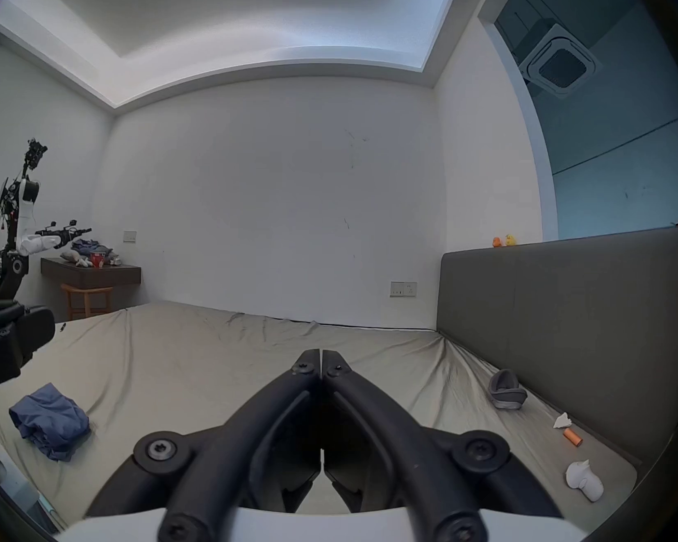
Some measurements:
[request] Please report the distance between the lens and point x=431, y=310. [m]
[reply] I'd say 1.456 m.
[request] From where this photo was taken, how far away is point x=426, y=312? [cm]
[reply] About 145.8 cm.
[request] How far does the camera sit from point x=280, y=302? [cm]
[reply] It's about 145.4 cm away.
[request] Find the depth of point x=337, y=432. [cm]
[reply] Roughly 7.7 cm from the viewpoint.
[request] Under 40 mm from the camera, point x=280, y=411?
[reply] no
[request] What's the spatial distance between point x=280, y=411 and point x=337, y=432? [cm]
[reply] Roughly 2.8 cm.
